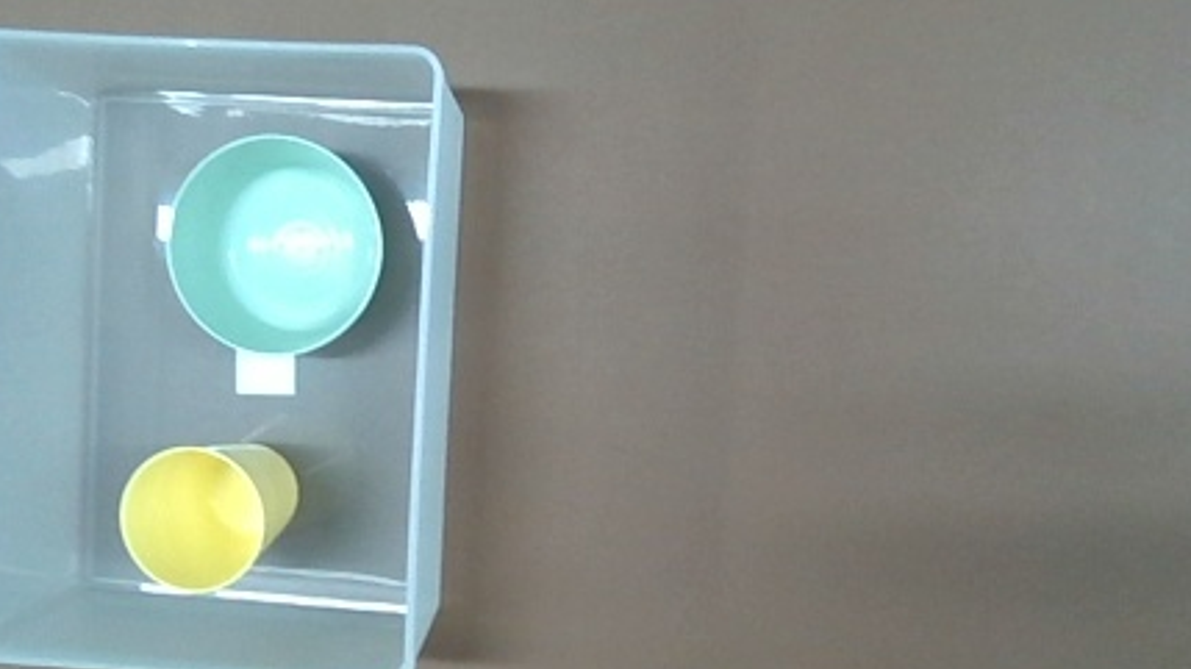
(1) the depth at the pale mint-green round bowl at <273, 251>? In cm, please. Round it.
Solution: 63
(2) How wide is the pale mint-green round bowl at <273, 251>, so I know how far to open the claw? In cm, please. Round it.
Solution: 12
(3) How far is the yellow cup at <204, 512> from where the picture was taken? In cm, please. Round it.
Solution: 59
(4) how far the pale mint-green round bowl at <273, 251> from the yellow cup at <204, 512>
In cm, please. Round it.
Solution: 15
